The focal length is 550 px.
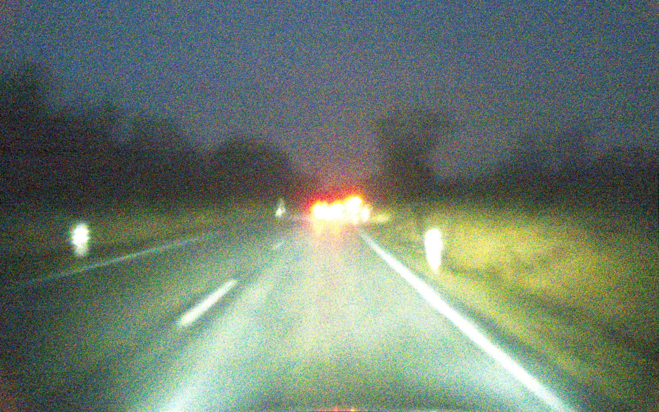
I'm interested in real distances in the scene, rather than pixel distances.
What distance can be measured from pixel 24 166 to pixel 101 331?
16871 mm

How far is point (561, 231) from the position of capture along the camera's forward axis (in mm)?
15297

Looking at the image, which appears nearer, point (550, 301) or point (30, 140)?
point (550, 301)

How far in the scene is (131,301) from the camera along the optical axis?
8.46m

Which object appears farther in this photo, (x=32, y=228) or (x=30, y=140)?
(x=30, y=140)

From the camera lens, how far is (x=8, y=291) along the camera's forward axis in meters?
9.42

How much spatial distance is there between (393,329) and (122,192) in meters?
25.8

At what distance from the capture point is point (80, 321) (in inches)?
280

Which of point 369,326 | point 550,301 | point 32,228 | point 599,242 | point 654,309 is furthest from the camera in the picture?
point 32,228

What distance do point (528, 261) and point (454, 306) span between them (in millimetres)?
7617

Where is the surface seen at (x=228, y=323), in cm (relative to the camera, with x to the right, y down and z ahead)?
(-137, 148, 712)

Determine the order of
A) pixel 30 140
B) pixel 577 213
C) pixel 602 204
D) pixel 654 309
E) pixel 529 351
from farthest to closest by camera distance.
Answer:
pixel 30 140 > pixel 577 213 > pixel 602 204 > pixel 654 309 > pixel 529 351

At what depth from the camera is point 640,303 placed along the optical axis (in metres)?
8.79

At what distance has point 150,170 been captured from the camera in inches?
1434

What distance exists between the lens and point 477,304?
8688 millimetres

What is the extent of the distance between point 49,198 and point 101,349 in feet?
63.3

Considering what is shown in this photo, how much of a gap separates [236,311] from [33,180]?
16.8 meters

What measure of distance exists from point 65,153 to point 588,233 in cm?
2117

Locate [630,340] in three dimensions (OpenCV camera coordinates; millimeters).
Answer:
(3717, 1653, 6968)

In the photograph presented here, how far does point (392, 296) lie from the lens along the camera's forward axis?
9.29 metres

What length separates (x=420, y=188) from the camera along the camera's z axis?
195 ft

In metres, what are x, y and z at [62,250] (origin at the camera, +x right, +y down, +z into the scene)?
(-8.54, 1.42, 17.39)

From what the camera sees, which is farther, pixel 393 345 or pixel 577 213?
pixel 577 213
